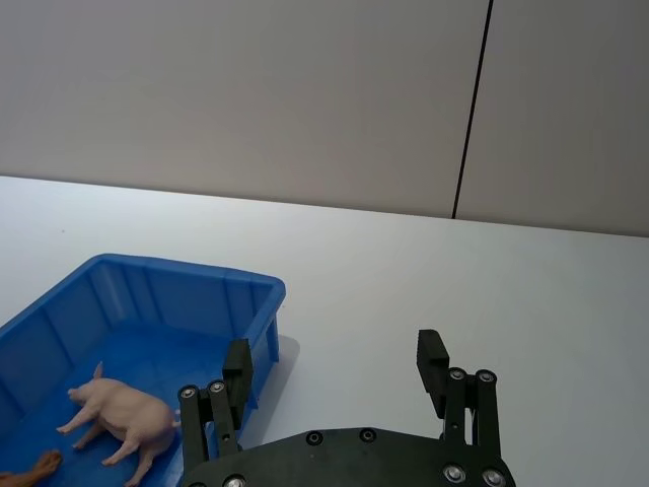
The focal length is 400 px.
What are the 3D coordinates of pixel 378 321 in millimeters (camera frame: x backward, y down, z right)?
(-375, 72, 53)

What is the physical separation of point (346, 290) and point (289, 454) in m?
0.30

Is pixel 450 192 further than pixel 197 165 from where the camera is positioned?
No

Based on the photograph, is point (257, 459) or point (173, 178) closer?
point (257, 459)

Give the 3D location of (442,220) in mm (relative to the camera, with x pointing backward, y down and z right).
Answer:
(-514, -30, 154)

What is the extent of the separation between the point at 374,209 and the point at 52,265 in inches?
15.89

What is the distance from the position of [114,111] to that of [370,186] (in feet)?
1.25

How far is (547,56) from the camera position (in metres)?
0.42

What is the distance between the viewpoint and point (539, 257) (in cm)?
45.0

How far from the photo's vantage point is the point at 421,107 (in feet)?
1.56

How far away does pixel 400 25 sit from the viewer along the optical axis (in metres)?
0.44

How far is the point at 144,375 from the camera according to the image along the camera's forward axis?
322mm

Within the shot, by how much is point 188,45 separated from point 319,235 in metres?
0.29

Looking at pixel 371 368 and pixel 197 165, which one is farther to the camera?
pixel 197 165

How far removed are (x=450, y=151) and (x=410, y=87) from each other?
3.65 inches

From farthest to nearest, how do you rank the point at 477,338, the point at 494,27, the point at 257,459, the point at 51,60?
1. the point at 51,60
2. the point at 494,27
3. the point at 477,338
4. the point at 257,459

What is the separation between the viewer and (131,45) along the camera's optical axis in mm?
512

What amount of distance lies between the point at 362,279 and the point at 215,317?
0.16 m

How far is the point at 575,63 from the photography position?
416mm

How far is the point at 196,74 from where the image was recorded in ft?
1.69

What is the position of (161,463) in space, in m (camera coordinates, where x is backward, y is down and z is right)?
(-0.261, 0.145, -0.106)

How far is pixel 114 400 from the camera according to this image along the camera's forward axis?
26.8 cm

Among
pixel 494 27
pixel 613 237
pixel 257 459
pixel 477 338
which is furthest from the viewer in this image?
pixel 613 237
